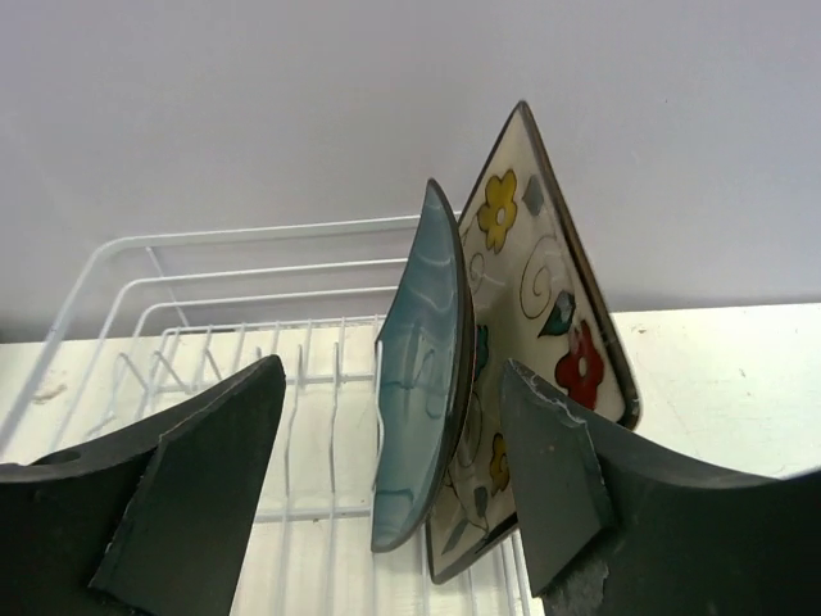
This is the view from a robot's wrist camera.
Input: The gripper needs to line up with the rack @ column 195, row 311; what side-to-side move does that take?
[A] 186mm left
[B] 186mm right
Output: A
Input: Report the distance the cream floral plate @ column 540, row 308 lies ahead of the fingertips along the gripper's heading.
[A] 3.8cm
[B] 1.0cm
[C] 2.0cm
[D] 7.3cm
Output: D
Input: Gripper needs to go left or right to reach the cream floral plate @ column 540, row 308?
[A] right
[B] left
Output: A
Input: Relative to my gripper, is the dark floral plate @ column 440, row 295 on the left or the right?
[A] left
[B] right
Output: B
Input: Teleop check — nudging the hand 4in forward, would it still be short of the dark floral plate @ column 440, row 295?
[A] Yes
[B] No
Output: B
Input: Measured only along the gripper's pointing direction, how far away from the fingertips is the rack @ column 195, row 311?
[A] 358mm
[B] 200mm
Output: B
